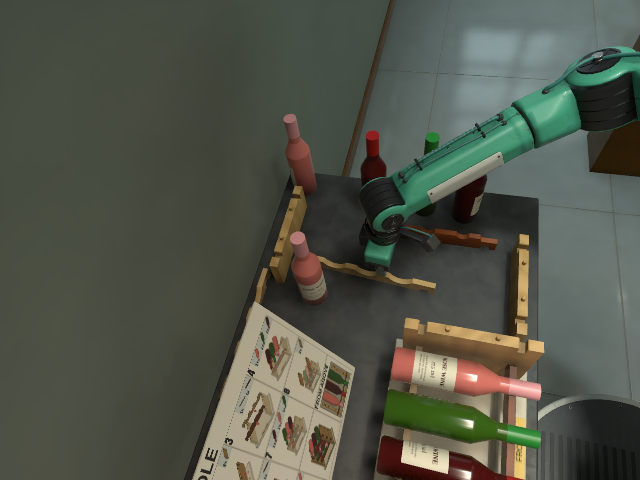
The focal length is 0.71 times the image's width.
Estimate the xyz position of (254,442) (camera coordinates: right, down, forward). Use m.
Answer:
(-0.100, 0.308, 0.695)

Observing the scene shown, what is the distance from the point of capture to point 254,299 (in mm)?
1033

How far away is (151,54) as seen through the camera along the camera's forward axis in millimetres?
635

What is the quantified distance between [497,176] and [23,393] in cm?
197.8

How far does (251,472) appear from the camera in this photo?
2.242 ft

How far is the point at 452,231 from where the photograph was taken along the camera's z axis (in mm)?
1019

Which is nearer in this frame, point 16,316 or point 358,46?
point 16,316

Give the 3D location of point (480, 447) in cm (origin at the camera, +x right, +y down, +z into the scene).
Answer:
(28.3, 36.6, 80.6)

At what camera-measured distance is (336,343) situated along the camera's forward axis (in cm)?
95.7

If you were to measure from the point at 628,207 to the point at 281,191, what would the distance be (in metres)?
1.529

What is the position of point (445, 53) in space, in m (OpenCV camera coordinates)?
(0.699, -1.038, 2.543)

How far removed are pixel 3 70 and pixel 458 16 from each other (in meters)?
2.789

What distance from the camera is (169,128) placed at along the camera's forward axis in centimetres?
70.2

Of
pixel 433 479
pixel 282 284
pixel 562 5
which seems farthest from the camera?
pixel 562 5

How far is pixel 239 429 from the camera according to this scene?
2.221ft

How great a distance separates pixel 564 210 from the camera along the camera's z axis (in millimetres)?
1931

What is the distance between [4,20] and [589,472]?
4.930 ft

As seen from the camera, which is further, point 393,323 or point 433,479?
point 393,323

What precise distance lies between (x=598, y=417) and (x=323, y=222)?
3.088 feet

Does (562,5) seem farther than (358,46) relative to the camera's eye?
Yes

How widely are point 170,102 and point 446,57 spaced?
2.202 meters

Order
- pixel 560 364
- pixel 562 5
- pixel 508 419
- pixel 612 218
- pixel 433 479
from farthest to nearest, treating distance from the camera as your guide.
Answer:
pixel 562 5
pixel 612 218
pixel 560 364
pixel 508 419
pixel 433 479

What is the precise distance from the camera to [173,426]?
0.851m
